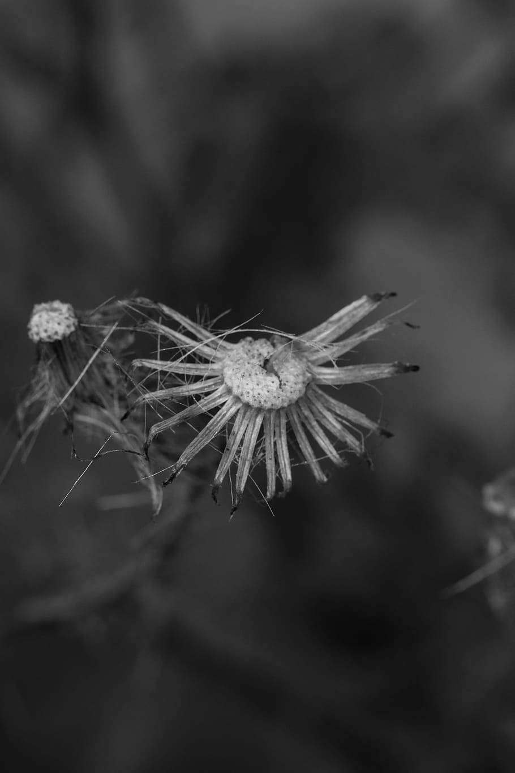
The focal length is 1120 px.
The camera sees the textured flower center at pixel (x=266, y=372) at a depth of 6.3 centimetres.
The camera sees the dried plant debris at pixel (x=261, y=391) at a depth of 6.3 centimetres.
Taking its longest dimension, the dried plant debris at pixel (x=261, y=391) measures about 1.6 centimetres.
